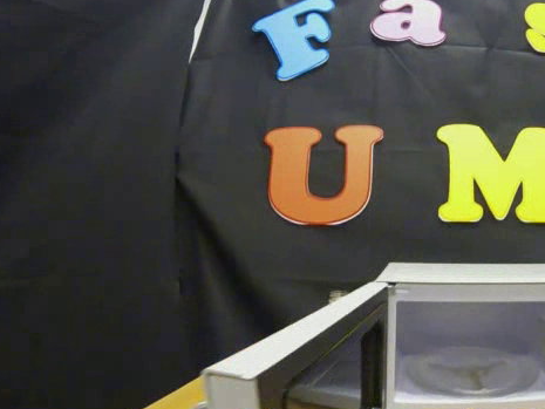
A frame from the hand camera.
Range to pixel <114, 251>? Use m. 0.817 meters from the camera.
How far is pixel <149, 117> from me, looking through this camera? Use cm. I'd estimate 91.9 centimeters.
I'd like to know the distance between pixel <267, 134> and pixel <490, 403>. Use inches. Roughly 33.5 inches in a straight line.
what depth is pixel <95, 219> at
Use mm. 794 millimeters or so.
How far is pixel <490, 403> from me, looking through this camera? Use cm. Looks like 37.5 centimeters.
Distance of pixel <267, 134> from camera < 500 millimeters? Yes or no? no
